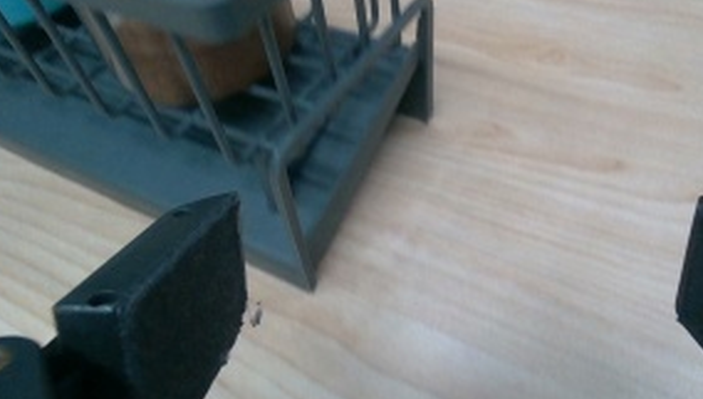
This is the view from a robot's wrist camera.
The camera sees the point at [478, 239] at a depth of 7.3 inches.
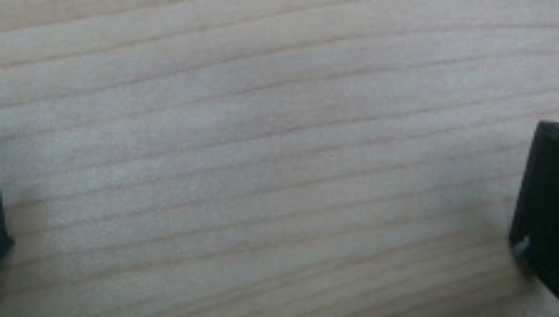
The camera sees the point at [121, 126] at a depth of 4.1 inches.
